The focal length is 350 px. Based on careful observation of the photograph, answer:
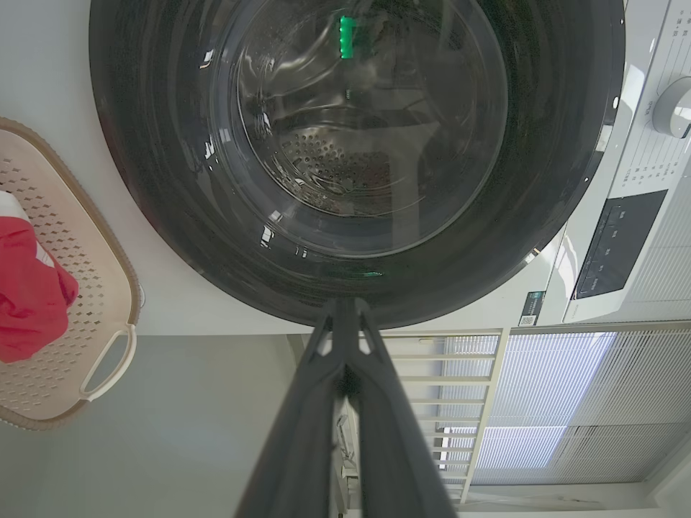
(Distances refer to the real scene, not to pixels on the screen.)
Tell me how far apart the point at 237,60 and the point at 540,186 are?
0.350 meters

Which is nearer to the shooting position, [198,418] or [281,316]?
[281,316]

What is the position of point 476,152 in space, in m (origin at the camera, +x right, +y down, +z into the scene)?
(0.150, -0.122, 0.403)

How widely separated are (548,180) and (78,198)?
1.722 ft

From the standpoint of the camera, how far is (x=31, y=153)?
356mm

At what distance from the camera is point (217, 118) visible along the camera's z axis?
0.400 m

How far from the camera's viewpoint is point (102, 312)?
49.8 centimetres

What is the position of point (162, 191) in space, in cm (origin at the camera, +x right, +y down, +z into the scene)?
(-20.5, -7.6, 39.3)

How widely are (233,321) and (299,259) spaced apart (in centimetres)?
14.3

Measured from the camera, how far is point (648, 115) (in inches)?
13.87

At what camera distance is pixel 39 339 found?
0.340m

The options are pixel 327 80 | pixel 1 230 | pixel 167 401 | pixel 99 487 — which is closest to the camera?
pixel 1 230

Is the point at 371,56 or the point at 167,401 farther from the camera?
the point at 167,401

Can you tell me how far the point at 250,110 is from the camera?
15.94 inches

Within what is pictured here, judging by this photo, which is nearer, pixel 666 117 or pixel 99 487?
pixel 666 117

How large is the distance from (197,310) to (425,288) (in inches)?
13.15

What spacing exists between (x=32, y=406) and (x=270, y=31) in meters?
0.512

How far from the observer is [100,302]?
1.624ft

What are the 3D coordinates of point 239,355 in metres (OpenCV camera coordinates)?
(-0.377, 0.344, 1.229)

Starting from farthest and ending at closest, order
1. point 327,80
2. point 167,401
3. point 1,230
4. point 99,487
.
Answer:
1. point 167,401
2. point 99,487
3. point 327,80
4. point 1,230

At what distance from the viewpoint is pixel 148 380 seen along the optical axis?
737mm

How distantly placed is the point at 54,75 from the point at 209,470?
1052mm

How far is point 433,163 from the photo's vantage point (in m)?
0.434
